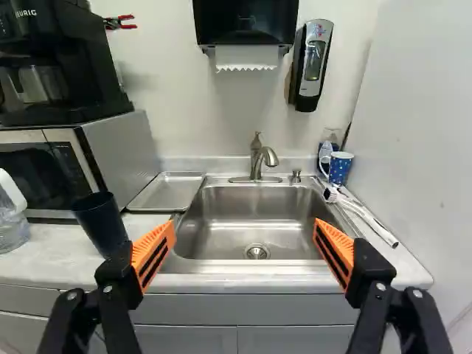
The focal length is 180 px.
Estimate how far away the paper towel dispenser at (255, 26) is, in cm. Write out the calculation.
Real size ≈ 28.9 cm
Opposite edges: (195, 26), (295, 26)
Size in the image = 295 − 195 = 100 px
Distance = focal length × real size / size in the image = 180 × 28.9 / 100 = 52.0 cm
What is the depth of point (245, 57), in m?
0.556
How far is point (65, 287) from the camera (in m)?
0.427
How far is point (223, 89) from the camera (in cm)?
76.8
